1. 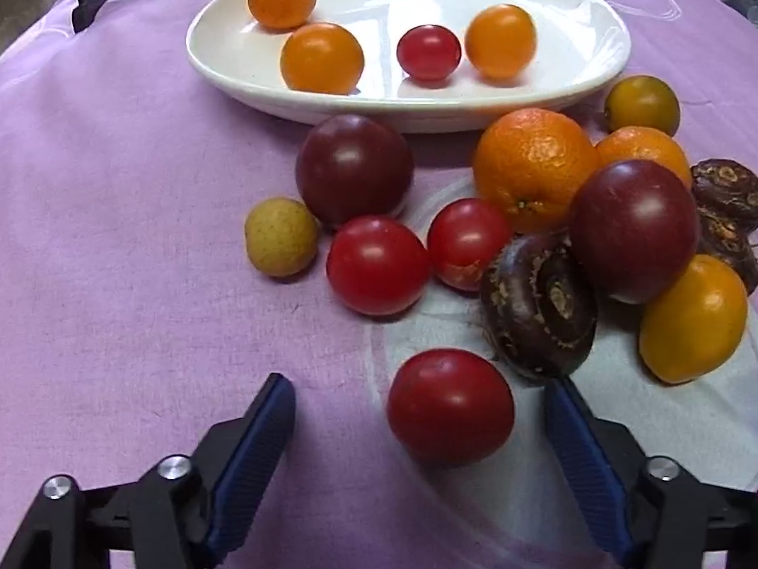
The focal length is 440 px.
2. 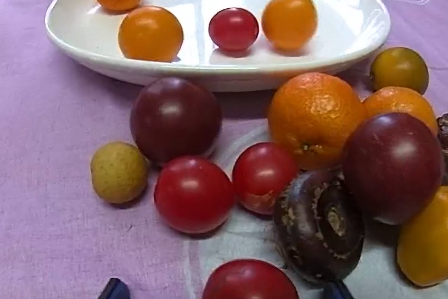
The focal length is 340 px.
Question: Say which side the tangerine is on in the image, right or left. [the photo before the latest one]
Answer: right

